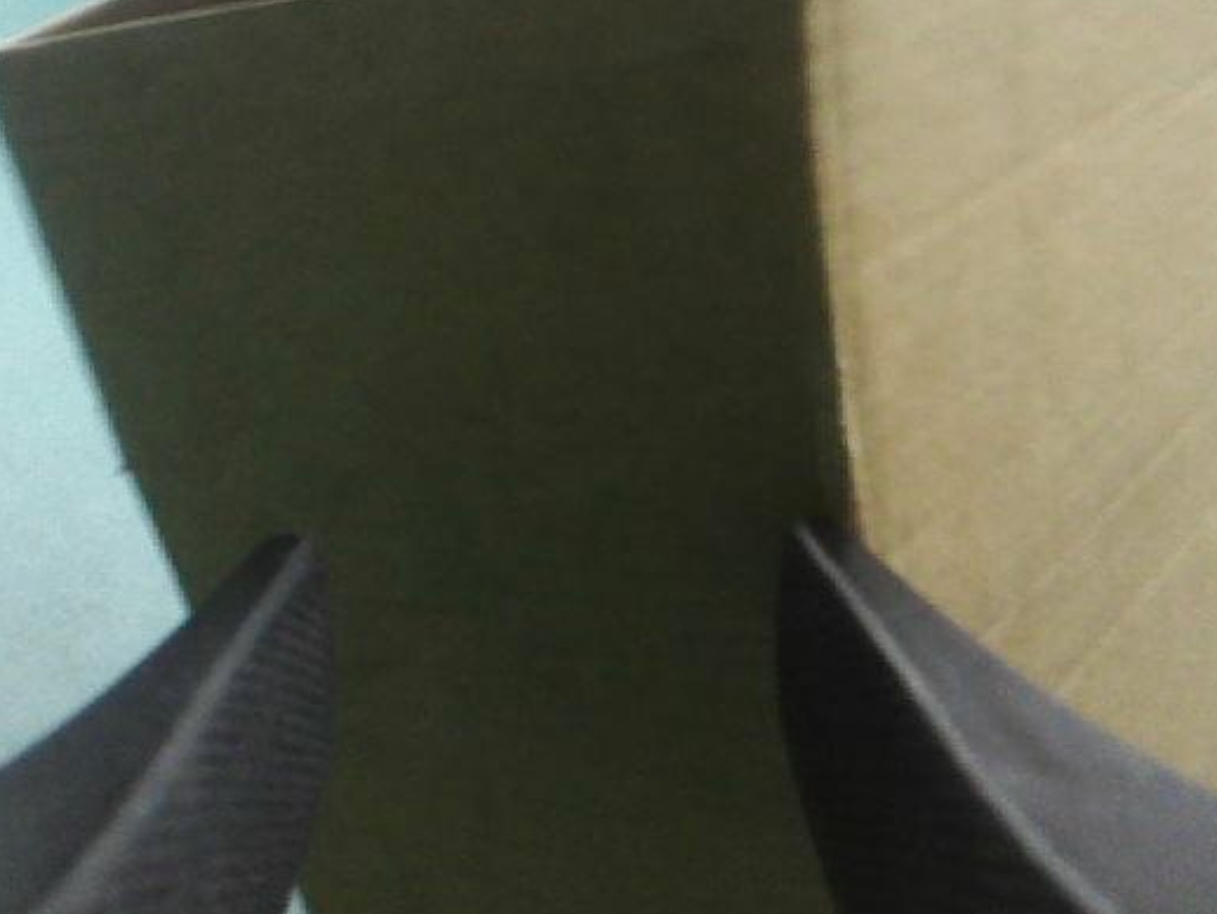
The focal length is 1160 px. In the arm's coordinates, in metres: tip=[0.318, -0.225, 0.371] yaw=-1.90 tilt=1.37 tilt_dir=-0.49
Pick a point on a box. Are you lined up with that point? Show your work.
Box: at (636, 187)
Going straight down, the gripper lands: below the image
Gap right in the image ≈ -0.016 m
Gap up in the image ≈ 0.020 m
Image right, in the arm's axes = (cos(yaw), sin(yaw)) = (cos(-1.90), sin(-1.90)) = (-0.323, -0.946)
Image up, in the arm's axes = (-sin(yaw), cos(yaw)) = (0.946, -0.323)
Move = gap right × image right + gap up × image up = -0.016 × (-0.323, -0.946) + 0.020 × (0.946, -0.323) = (0.024, 0.009) m
New position = tip + move = (0.318, -0.225) + (0.024, 0.009) = (0.342, -0.216) m
Length of the move = √(0.024² + 0.009²) = 0.026 m
Lined up (within 0.02 m)? 0.026 ≥ 0.02, so no
